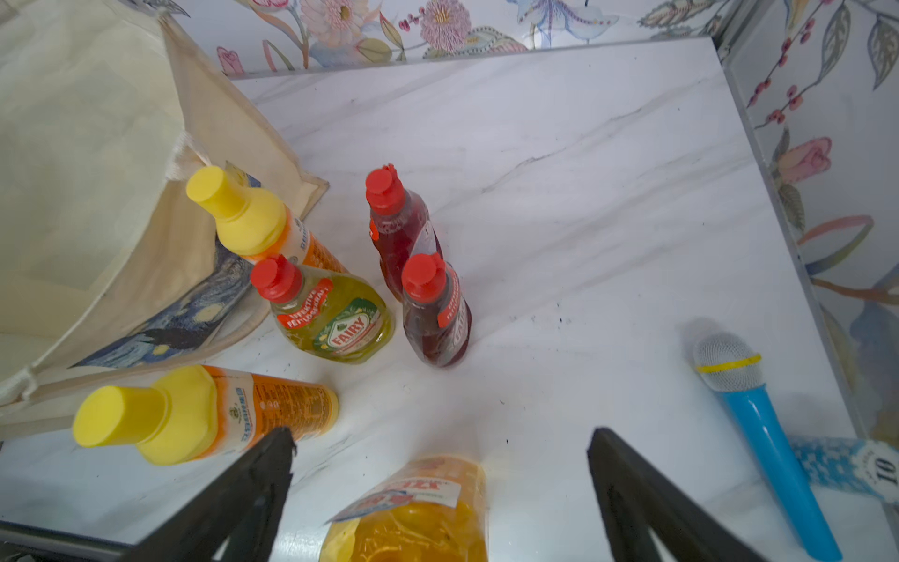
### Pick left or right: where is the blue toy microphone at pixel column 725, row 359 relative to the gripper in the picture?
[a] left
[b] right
[b]

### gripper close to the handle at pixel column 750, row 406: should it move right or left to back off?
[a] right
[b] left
[b]

